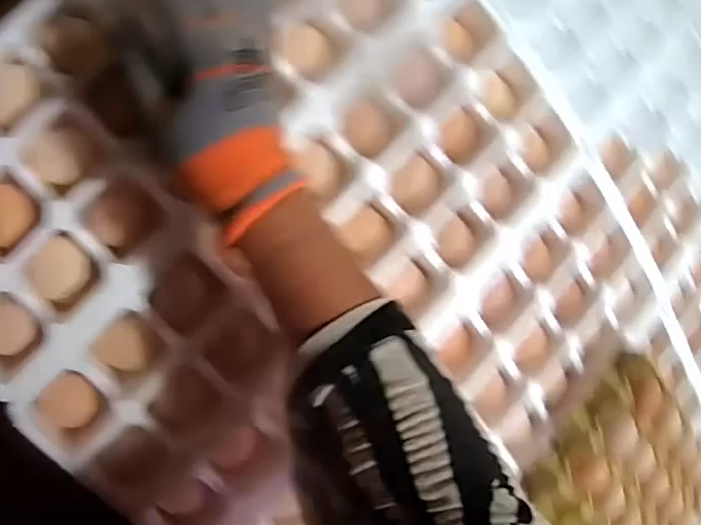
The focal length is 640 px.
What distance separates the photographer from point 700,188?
625 mm

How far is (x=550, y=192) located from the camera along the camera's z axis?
534 mm

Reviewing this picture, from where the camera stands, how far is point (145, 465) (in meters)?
0.43

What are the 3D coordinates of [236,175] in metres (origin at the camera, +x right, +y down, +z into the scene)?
(-0.059, -0.045, 0.325)

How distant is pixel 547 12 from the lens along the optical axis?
1.726 ft

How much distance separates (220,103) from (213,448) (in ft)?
0.88

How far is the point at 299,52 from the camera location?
0.46 metres

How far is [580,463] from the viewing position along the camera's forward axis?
528 mm

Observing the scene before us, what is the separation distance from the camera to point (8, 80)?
381 millimetres

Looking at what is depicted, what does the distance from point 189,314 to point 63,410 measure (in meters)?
0.12

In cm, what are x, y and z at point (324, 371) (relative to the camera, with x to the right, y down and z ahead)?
(-1.3, 5.6, 32.3)

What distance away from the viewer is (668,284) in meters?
0.62

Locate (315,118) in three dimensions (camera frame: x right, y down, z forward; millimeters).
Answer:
(-24, -102, 441)

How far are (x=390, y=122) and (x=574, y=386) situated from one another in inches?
12.04

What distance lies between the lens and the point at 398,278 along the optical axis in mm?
490

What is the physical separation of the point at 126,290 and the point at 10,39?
0.619 feet

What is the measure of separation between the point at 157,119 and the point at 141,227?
0.415 ft
